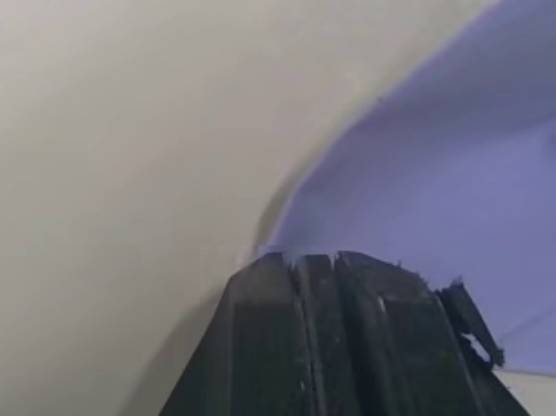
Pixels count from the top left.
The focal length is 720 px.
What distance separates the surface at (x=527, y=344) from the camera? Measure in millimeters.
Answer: 109 millimetres
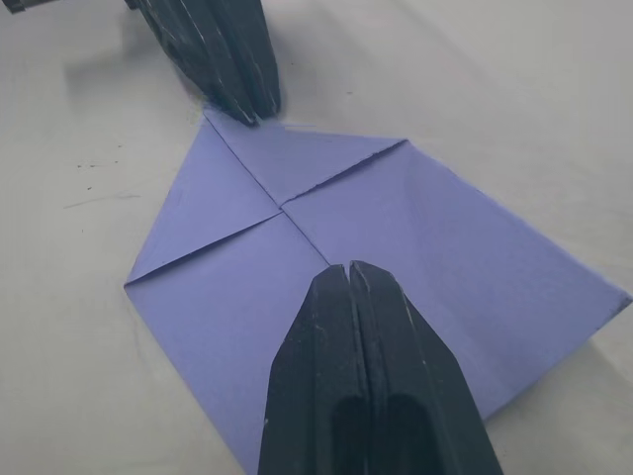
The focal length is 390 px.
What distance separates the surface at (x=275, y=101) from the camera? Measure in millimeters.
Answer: 141 millimetres
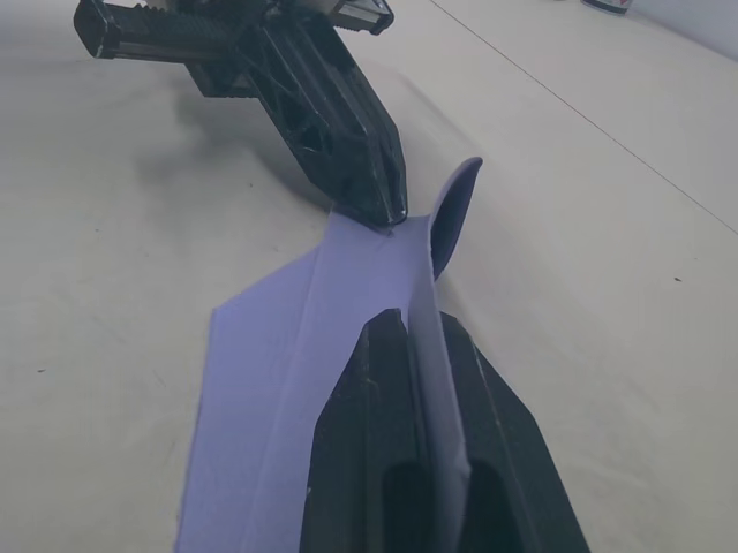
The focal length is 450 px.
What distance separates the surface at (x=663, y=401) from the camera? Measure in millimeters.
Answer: 136 millimetres
